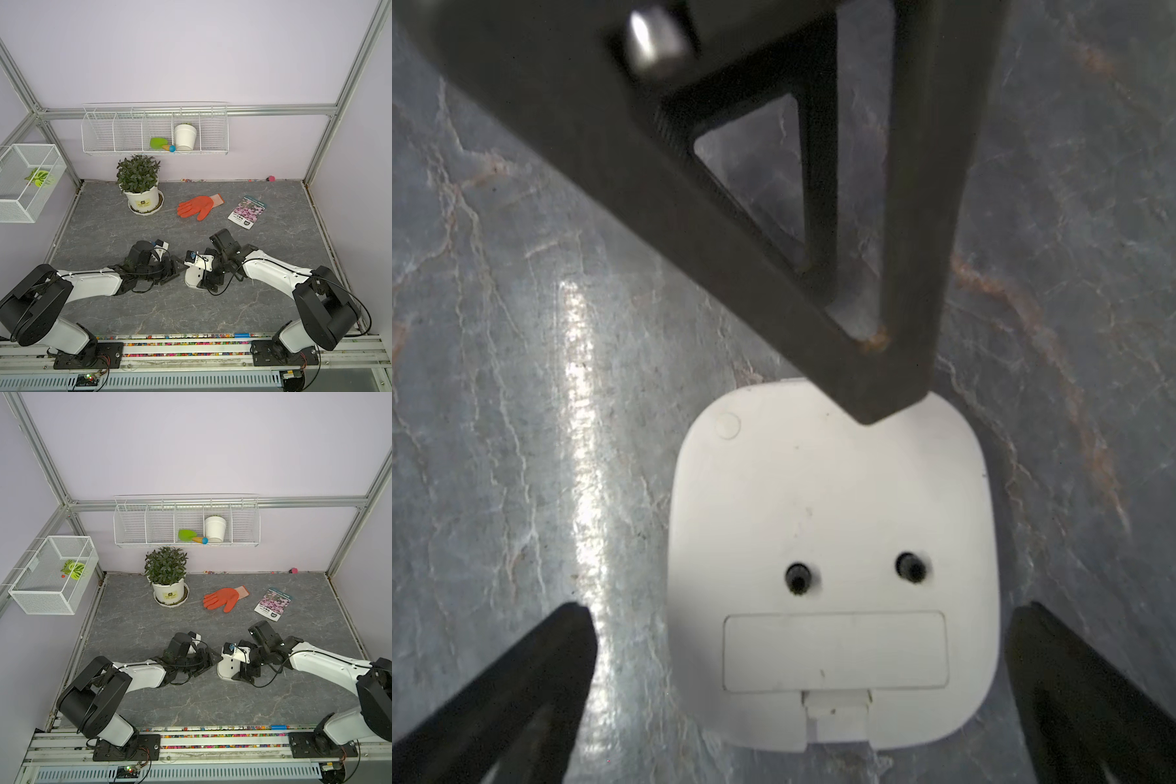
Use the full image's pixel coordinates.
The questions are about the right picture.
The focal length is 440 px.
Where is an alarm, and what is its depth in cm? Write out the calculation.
Location: (834, 543)
Edge pixels: (667, 569), (998, 559)
Span in the image = √((998 - 667)² + (569 - 559)²) = 331 px
Real span ≈ 8.8 cm
Depth = focal length · real span / span in the image = 440 · 8.8 / 331 = 11.7 cm
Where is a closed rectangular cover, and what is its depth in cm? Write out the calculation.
Location: (834, 652)
Edge pixels: (724, 654), (947, 649)
Span in the image = √((947 - 724)² + (654 - 649)²) = 223 px
Real span ≈ 5.7 cm
Depth = focal length · real span / span in the image = 440 · 5.7 / 223 = 11.2 cm
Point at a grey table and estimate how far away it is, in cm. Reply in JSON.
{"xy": [438, 407], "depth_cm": 16.1}
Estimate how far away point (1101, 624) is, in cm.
15.2
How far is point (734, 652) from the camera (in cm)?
11.1
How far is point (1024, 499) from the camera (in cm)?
15.9
